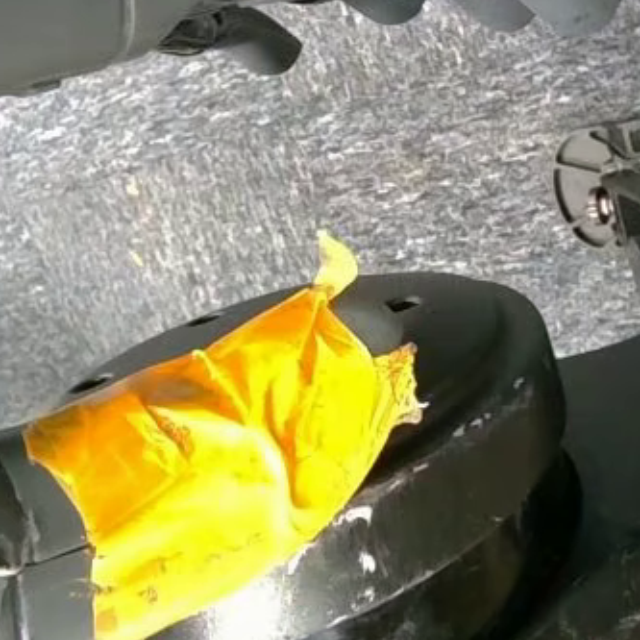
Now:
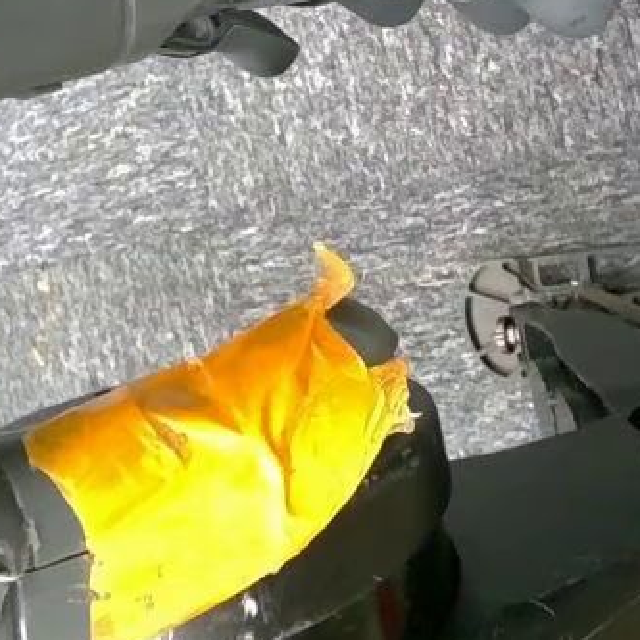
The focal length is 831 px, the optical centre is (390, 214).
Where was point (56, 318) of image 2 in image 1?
[148, 219]
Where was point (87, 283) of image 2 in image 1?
[173, 183]
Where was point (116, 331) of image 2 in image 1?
[206, 228]
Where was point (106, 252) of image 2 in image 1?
[188, 151]
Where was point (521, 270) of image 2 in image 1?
[611, 137]
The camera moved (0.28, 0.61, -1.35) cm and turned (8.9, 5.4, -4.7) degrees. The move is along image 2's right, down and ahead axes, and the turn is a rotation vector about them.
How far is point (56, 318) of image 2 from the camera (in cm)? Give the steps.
Match in image 1: (148, 219)
Lens distortion: small
Corrected for the turn = (148, 219) rotated by (-8.9, -5.4, 4.7) degrees = (52, 327)
Parallax in y = 327 - 318 = 9 px, too small to triangulate
Depth ~ 78.4 cm
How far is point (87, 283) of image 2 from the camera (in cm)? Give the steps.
Match in image 1: (173, 183)
Lens distortion: small
Corrected for the turn = (173, 183) rotated by (-8.9, -5.4, 4.7) degrees = (84, 292)
Parallax in y = 292 - 283 = 9 px, too small to triangulate
Depth ~ 75.9 cm
